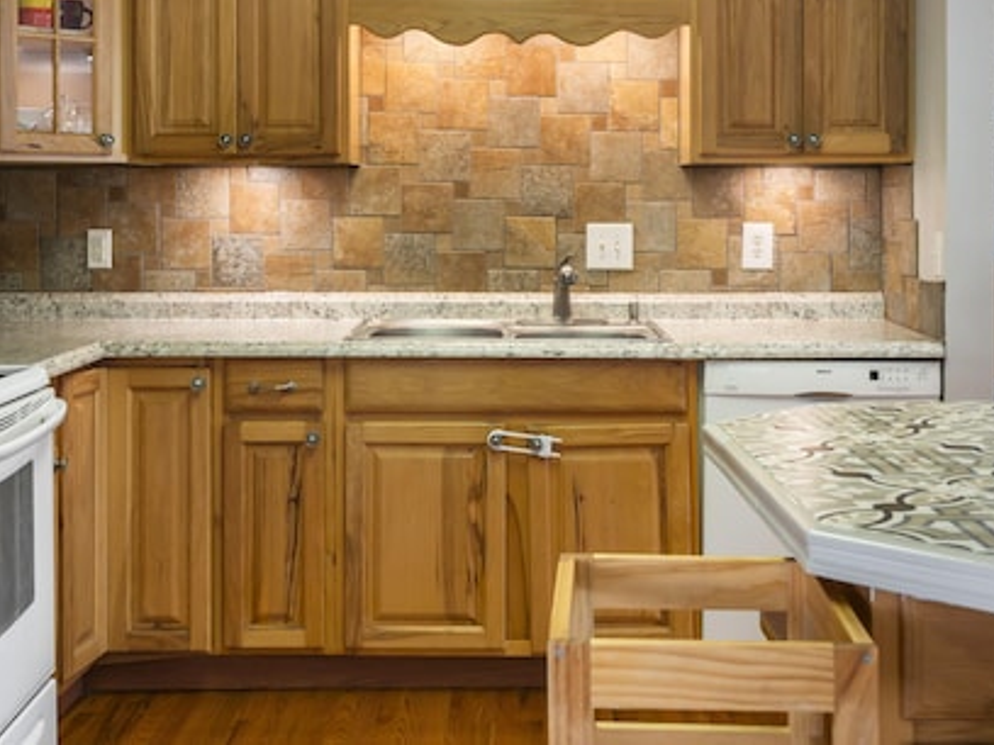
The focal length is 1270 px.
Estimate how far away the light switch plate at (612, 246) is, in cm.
384.0
